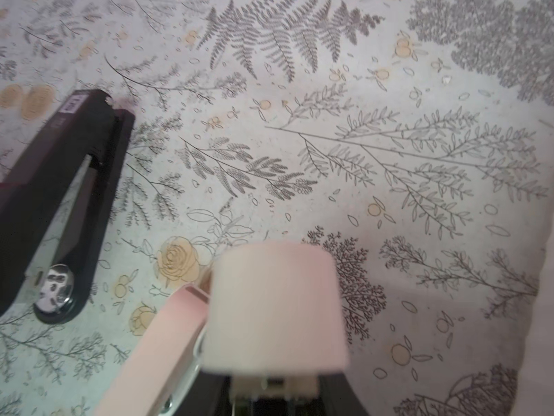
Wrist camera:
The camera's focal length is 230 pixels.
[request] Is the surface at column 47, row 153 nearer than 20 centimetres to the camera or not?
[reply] Yes
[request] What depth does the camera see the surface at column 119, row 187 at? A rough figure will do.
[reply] 18 centimetres
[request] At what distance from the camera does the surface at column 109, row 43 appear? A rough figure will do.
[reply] 23 centimetres
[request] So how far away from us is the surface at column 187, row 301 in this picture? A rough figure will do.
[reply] 12 centimetres
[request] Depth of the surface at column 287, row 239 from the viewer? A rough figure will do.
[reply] 15 centimetres
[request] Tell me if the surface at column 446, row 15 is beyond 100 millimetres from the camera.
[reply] Yes
